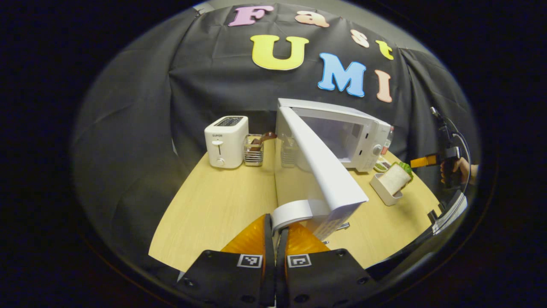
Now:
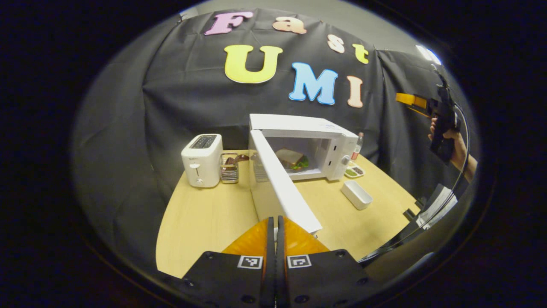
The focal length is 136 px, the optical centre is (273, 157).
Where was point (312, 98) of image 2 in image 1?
[341, 89]
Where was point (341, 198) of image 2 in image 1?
[370, 192]
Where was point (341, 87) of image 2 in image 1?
[369, 80]
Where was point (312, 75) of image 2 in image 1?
[340, 65]
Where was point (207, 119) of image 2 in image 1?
[234, 104]
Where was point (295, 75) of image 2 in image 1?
[324, 65]
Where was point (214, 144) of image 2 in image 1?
[239, 124]
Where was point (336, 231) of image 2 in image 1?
[362, 226]
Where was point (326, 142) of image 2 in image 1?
[357, 129]
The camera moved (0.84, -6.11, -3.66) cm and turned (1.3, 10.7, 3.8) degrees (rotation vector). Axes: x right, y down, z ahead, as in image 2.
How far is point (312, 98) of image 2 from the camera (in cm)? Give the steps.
In image 1: (341, 89)
Lens distortion: too large to triangulate
Depth by eye ≈ 81.4 cm
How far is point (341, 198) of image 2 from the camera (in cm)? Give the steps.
In image 1: (370, 192)
Lens distortion: too large to triangulate
Depth by eye ≈ 51.1 cm
